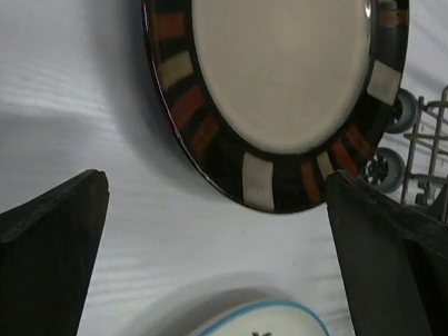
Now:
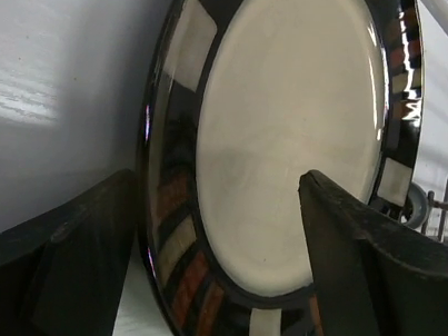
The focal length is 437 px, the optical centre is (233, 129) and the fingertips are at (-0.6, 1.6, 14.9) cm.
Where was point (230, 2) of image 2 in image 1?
out of view
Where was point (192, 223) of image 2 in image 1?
[190, 58]
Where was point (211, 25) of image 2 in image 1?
out of view
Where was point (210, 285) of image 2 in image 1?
[207, 115]
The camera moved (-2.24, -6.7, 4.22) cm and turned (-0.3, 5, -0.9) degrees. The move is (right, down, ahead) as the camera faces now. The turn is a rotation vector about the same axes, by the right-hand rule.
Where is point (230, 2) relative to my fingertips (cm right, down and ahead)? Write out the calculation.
Match in image 1: out of view, so can't triangulate
Depth ≈ 15.1 cm
Right of the camera = (x - centre x) × depth / focal length = (230 - 233) × 15.1 / 437 = -0.1 cm
Down from the camera = (y - centre y) × depth / focal length = (2 - 129) × 15.1 / 437 = -4.4 cm
From the fingertips = (right, down, depth) - fingertips = (-0.1, -4.4, 15.1) - (-0.6, 1.6, 14.9) = (0.5, -6.0, 0.2) cm
Between the fingers? no
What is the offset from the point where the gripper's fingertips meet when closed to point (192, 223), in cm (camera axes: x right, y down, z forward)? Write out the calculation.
Match in image 1: (190, 58)
Lens distortion: small
With the camera's turn undone = (190, 58) rotated by (0.3, -5, 0.9) degrees = (152, 54)
Parallax in y = 54 - 223 = -169 px
Pixels from centre = 54 - 129 = -75 px
Depth = (focal length × move down - pixels from centre × move ahead) / parallax = (437 × (-6.7) - (-75) × 4.22) / (-169) = (-2927.9 - (-316.5)) / (-169) = -2611.4 / (-169) = 15.5 cm
Right of the camera = (x - centre x) × depth / focal length = (192 - 233) × 15.5 / 437 = -1.5 cm
Down from the camera = (y - centre y) × depth / focal length = (223 - 129) × 15.5 / 437 = 3.3 cm
From the fingertips = (right, down, depth) - fingertips = (-1.5, 3.3, 15.5) - (-0.6, 1.6, 14.9) = (-0.9, 1.7, 0.6) cm
Between the fingers? maybe
